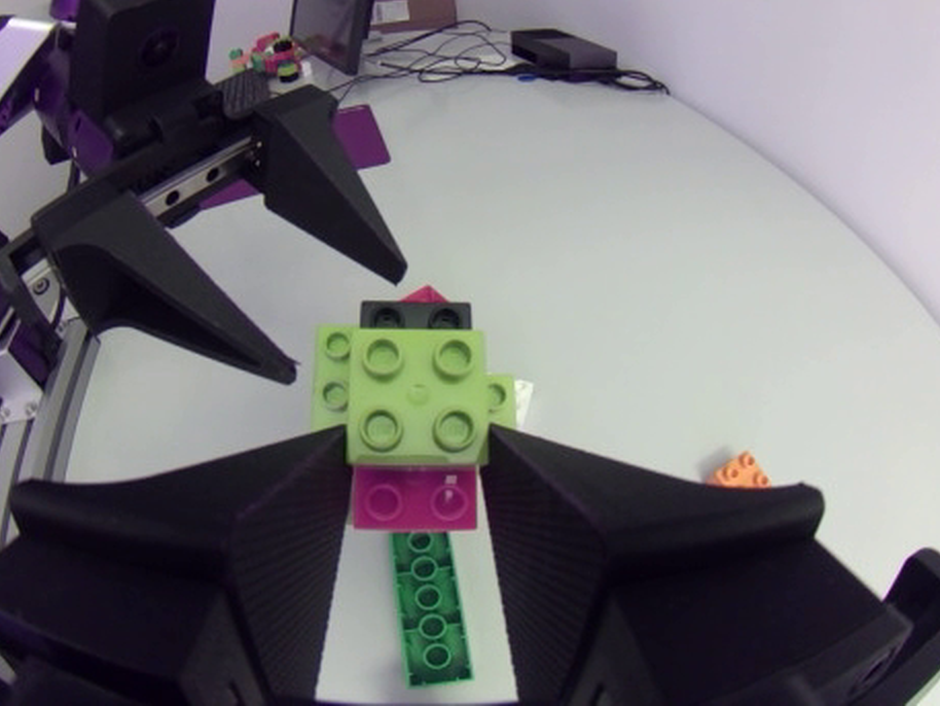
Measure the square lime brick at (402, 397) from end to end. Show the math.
Physical span ≈ 3.1 cm
Endpoints: (350, 397), (488, 397)
Apparent span = 488 - 350 = 138 px
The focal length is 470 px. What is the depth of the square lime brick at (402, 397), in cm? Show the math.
Depth = focal length * physical span / apparent span = 470 * 3.1 / 138 = 10.6 cm
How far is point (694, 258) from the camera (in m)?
0.388
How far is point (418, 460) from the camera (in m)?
0.097
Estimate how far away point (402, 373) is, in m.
0.104
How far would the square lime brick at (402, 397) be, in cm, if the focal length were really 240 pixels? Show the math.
Depth = focal length * physical span / apparent span = 240 * 3.1 / 138 = 5.4 cm
